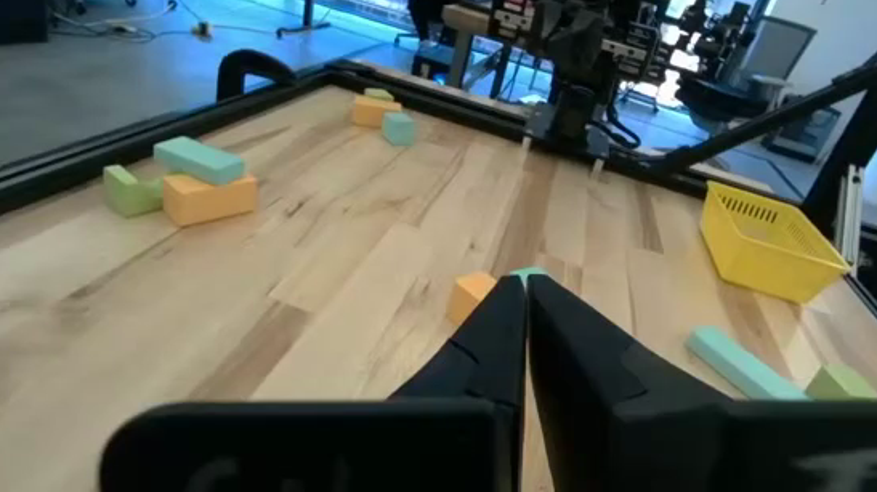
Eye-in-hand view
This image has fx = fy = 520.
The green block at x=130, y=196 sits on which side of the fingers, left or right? Left.
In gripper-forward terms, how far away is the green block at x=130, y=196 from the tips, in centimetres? ~25.9 centimetres.
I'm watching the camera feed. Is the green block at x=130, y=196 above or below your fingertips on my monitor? Above.
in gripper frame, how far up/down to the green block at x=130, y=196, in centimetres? 6.4 centimetres down.
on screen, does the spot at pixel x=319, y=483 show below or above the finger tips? Below.
